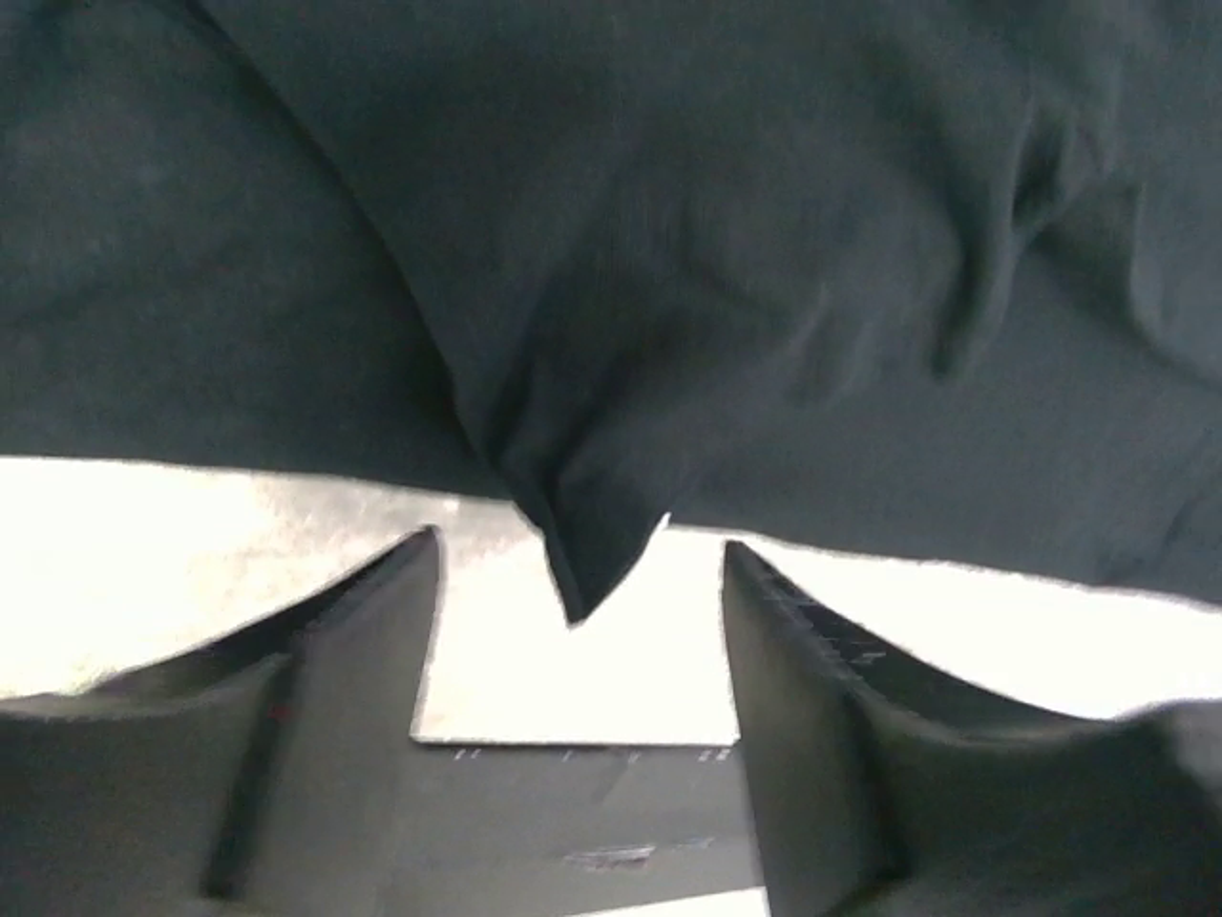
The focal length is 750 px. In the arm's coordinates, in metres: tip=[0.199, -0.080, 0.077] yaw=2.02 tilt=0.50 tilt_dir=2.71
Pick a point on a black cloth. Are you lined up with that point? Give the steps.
Black cloth: at (833, 276)
Going straight down, the gripper lands at: (494, 407)
Offset right in the image ~ 0.105 m
Offset up in the image ~ 0.023 m
Image right, in the arm's axes = (cos(yaw), sin(yaw)) = (cos(2.02), sin(2.02)) = (-0.434, 0.901)
Image up, in the arm's axes = (-sin(yaw), cos(yaw)) = (-0.901, -0.434)
Move = offset right * image right + offset up * image up = 0.105 * (-0.434, 0.901) + 0.023 * (-0.901, -0.434) = (-0.066, 0.085) m
New position = tip + move = (0.199, -0.080) + (-0.066, 0.085) = (0.133, 0.005) m
Distance to move = sqrt((-0.066)**2 + 0.085**2) = 0.108 m
Lined up (within 0.02 m)? 0.108 >= 0.02, so no
